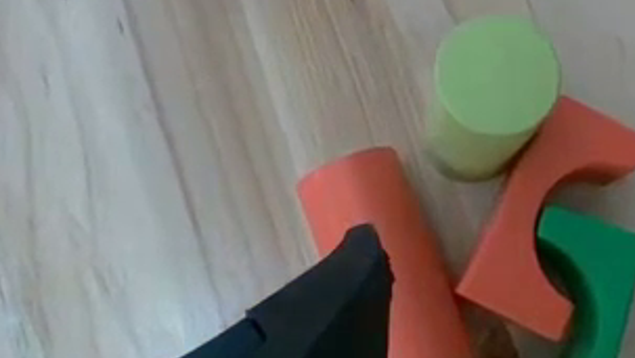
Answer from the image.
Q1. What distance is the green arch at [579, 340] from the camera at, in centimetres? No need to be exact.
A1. 17 centimeters

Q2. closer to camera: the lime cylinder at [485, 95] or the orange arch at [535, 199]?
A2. The lime cylinder

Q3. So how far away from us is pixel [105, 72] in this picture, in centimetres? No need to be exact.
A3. 22 centimeters

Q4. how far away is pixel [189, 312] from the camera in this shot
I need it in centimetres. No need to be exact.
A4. 21 centimeters

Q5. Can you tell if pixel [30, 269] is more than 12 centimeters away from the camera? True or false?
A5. True

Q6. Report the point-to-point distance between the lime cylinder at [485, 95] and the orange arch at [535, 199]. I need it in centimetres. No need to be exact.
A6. 4 centimeters

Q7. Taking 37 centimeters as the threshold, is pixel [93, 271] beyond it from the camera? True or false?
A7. False

